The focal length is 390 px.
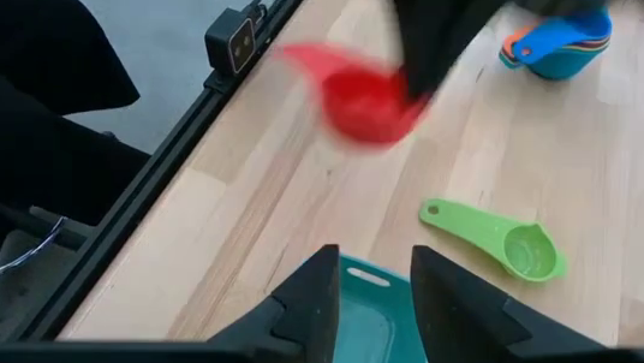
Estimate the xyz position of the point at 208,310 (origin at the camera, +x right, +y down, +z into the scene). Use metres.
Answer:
(-0.092, 0.106, 0.320)

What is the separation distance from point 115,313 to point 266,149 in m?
0.19

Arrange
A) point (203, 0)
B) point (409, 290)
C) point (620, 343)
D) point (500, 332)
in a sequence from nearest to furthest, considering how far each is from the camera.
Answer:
point (500, 332) < point (409, 290) < point (620, 343) < point (203, 0)

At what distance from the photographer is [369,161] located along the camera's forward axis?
15.71 inches

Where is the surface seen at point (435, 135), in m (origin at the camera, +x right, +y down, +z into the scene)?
(0.124, -0.050, 0.422)

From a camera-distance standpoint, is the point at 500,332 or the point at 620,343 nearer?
the point at 500,332

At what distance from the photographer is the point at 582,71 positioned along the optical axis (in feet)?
1.62

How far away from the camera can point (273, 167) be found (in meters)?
0.39

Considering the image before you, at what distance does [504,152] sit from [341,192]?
191 mm

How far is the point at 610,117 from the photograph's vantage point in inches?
18.20

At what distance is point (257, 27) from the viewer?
442mm

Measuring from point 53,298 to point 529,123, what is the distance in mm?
498

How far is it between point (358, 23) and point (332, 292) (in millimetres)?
468

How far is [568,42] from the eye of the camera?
414mm

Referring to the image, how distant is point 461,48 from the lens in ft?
0.73

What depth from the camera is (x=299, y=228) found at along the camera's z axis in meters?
0.36

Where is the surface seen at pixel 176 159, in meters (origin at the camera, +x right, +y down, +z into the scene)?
(-0.138, -0.021, 0.377)

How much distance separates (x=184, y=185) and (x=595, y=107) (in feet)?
1.59

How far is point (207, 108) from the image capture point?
15.95 inches

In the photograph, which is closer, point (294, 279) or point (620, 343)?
point (294, 279)

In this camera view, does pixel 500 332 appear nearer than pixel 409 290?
Yes

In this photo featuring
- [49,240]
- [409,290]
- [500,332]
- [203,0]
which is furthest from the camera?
[203,0]

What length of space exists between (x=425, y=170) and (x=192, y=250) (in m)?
0.24
